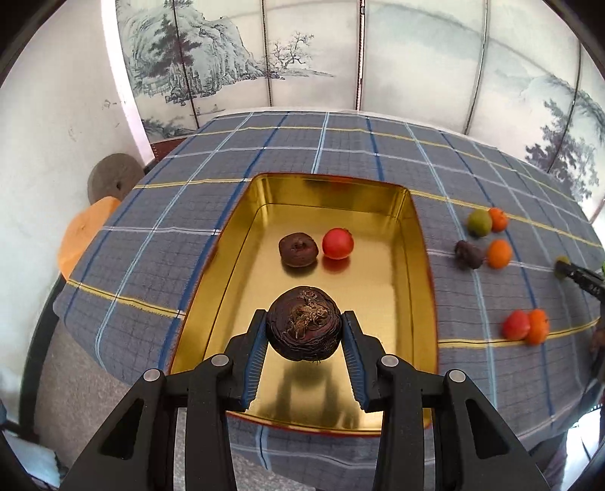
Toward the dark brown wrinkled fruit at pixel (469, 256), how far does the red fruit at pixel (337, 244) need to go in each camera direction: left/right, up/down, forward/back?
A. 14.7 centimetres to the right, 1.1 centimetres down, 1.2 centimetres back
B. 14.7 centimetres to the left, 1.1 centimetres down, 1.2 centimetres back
A
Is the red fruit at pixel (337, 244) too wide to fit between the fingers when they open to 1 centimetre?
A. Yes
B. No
A
